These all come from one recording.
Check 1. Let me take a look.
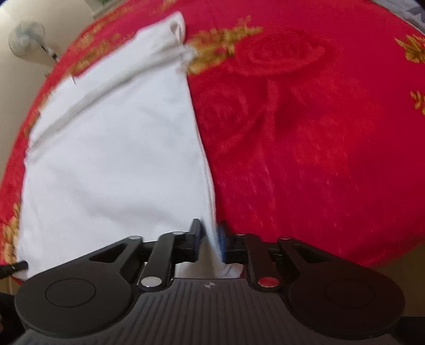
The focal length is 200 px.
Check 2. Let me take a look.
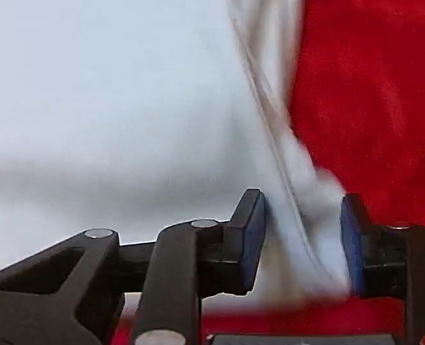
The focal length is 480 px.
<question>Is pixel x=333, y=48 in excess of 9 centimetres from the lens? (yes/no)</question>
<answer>yes</answer>
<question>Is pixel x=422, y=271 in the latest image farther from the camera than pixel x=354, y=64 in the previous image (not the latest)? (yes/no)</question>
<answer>no</answer>
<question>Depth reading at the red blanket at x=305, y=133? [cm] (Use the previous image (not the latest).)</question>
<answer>17.1</answer>
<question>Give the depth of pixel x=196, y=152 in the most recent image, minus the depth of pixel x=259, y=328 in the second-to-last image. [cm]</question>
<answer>12.2</answer>
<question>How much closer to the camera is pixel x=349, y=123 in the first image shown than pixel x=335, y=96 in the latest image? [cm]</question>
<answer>4.9</answer>
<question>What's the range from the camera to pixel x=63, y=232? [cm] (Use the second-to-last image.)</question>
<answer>22.2</answer>
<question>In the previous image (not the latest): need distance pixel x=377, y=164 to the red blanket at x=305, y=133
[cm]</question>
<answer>8.0</answer>
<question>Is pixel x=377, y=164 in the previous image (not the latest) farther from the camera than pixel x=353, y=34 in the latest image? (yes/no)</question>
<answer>no</answer>
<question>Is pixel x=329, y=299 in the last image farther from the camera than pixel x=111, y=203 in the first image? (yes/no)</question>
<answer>no</answer>
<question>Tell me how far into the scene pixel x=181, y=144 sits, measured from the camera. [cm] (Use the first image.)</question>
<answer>20.6</answer>
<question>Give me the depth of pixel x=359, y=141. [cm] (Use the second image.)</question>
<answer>19.5</answer>
